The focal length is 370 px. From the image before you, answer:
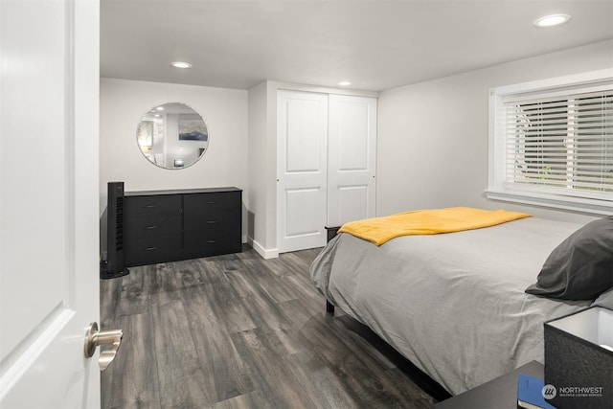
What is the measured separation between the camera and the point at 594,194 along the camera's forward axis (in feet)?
10.2

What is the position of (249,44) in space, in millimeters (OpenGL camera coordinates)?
(-472, 1325, -3068)

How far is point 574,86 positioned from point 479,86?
91cm

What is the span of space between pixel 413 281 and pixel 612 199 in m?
2.11

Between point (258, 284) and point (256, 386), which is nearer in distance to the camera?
point (256, 386)

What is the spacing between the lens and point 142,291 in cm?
354

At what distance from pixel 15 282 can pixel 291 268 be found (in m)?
3.90

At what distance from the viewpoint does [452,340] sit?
1.80 meters

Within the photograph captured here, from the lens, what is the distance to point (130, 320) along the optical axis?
9.57ft

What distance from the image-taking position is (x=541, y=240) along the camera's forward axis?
7.91 feet

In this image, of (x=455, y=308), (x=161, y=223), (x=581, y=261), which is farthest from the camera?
(x=161, y=223)

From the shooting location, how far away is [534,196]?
137 inches

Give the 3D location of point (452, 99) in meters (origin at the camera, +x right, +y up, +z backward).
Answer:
(1.67, 1.20, -4.23)

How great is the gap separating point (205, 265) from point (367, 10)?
3228 millimetres

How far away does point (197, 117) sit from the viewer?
5.00m

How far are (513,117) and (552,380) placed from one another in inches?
134

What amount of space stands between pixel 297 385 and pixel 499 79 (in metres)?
3.42

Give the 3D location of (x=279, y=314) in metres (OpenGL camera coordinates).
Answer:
(-0.22, -0.91, -3.05)

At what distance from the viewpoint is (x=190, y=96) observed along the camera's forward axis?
493 centimetres

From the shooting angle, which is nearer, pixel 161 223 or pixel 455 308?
pixel 455 308

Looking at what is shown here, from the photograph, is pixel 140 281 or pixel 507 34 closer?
pixel 507 34

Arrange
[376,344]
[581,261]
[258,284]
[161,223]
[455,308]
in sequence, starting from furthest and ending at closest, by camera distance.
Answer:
[161,223] → [258,284] → [376,344] → [455,308] → [581,261]

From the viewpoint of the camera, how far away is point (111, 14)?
2.45m
